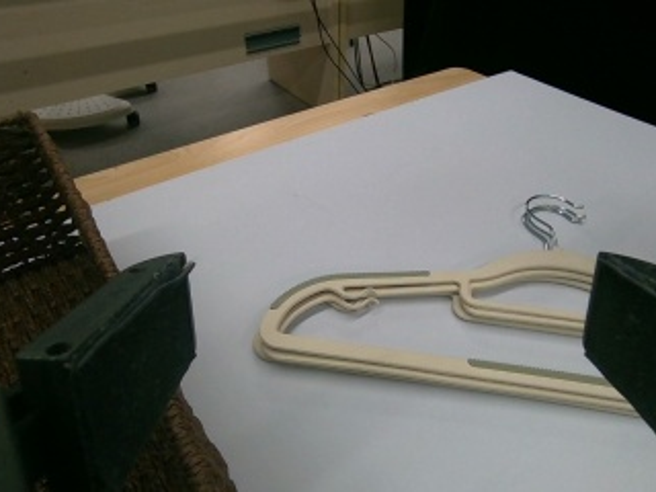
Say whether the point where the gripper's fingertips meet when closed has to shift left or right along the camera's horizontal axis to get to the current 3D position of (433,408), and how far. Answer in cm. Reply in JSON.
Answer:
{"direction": "right", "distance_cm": 5.0}

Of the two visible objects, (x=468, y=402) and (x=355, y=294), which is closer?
(x=468, y=402)

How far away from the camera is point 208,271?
35.6 centimetres

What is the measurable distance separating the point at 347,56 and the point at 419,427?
1.743 metres

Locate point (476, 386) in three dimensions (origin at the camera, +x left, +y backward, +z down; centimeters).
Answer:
(-9.2, -27.1, 8.7)

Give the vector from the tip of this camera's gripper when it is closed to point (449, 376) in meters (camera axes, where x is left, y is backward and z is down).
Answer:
(-0.063, -0.162, 0.074)

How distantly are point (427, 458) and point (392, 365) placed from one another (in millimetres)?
57

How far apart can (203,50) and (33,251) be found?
4.136 ft

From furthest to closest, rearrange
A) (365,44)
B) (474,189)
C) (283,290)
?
(365,44) → (474,189) → (283,290)

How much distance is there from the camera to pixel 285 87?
2.086m

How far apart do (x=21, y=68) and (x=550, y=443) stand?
1.460m

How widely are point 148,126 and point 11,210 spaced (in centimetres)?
166.6

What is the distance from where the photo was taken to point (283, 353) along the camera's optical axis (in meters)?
0.290

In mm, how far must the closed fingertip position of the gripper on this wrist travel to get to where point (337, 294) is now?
218

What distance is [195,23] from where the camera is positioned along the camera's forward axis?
4.492 feet

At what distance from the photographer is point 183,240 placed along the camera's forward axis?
1.265ft

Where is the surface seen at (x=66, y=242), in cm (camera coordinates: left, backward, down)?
(20.7, -35.8, -0.2)

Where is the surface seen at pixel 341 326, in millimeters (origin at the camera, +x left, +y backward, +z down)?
(-10, -313, 57)

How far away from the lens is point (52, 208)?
0.342 m

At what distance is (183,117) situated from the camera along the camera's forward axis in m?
1.894

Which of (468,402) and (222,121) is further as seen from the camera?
(222,121)

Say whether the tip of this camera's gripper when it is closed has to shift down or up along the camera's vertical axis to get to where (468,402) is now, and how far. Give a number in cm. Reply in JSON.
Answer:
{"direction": "down", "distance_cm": 8.8}

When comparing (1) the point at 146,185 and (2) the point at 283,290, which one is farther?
(1) the point at 146,185

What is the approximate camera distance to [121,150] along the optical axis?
1.697 metres

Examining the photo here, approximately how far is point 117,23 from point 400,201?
1.216m

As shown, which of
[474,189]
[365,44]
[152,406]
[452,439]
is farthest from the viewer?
[365,44]

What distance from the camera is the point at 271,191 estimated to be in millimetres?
437
